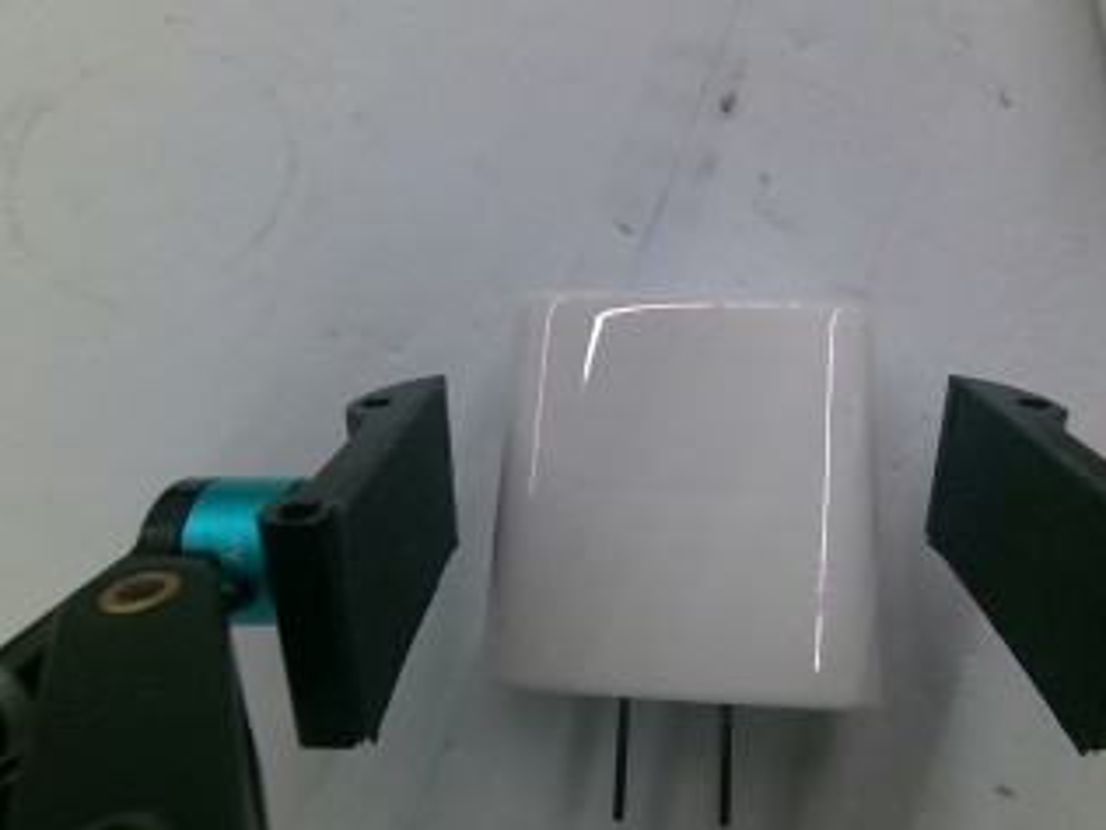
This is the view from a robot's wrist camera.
the glossy white cube-shaped plastic charger at (684, 583) width estimate = 44 millimeters.
